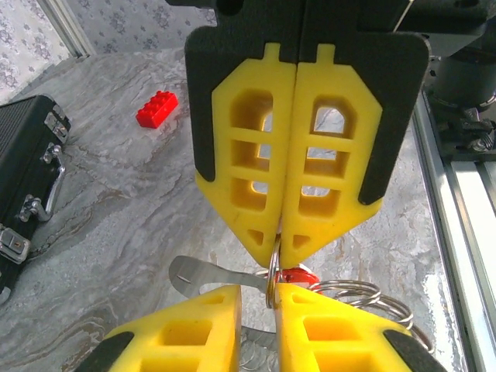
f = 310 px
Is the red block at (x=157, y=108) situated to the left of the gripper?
yes
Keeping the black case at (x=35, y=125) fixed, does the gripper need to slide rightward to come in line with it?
no
